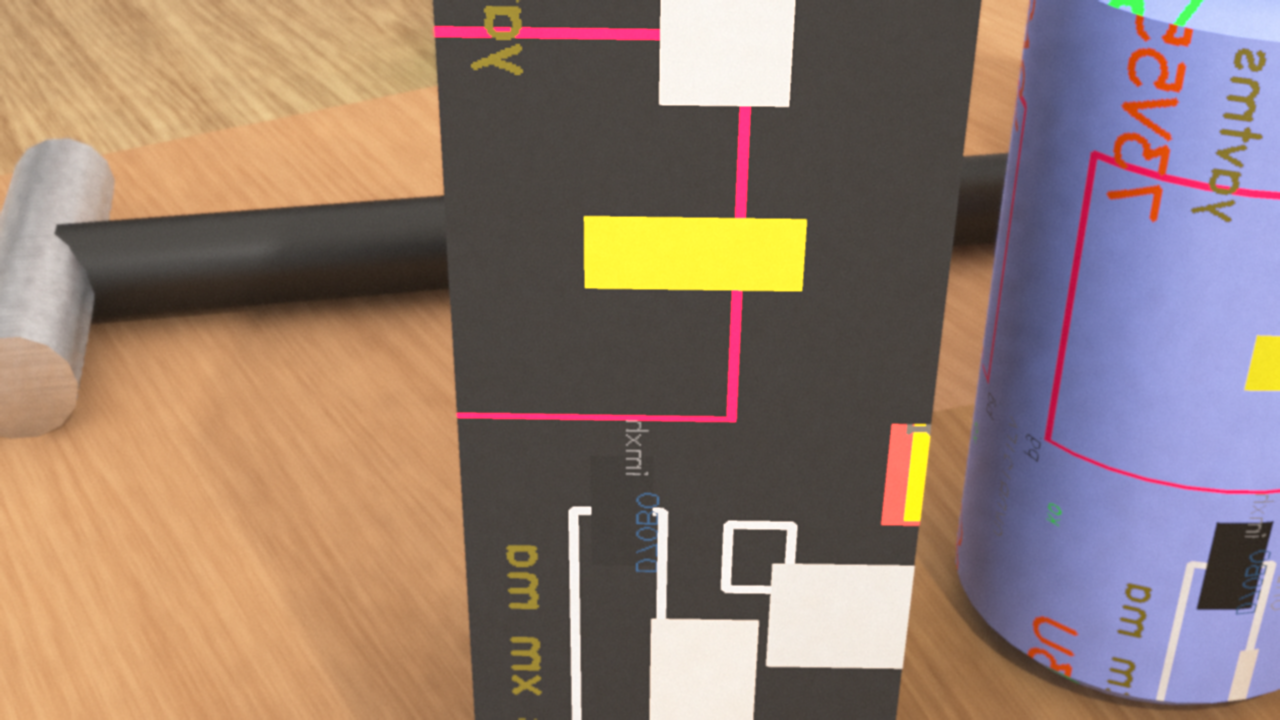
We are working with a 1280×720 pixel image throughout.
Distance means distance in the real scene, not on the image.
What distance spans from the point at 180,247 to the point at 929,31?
27.2 cm

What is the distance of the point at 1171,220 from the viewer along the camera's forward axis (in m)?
0.252

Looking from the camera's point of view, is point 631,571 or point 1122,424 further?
point 1122,424

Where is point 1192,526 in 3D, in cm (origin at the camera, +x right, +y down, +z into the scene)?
(9.2, 2.8, 27.6)

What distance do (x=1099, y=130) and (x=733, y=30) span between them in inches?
3.78

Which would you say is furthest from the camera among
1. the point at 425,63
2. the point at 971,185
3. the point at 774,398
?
the point at 425,63

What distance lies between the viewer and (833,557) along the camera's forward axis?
0.217m

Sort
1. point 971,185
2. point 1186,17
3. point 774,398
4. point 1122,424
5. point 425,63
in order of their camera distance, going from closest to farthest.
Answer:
point 774,398 → point 1186,17 → point 1122,424 → point 971,185 → point 425,63

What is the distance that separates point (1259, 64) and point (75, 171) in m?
0.315

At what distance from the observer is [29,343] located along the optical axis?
0.364 meters

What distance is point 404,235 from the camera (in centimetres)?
41.9

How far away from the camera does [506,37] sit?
0.181 metres

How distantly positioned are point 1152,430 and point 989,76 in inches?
12.75

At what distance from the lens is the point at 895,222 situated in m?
0.192

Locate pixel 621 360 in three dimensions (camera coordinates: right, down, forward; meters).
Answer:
(-0.002, 0.000, 0.202)

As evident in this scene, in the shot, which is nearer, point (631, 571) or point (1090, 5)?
point (631, 571)

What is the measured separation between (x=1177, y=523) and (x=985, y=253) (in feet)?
0.625

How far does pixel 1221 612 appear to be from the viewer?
0.934ft

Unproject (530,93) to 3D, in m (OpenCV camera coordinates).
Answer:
(-0.012, -0.030, 0.184)

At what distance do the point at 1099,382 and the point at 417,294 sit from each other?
0.213 metres

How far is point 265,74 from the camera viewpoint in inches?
86.42

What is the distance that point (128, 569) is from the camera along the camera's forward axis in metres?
0.336

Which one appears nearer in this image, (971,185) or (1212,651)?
(1212,651)
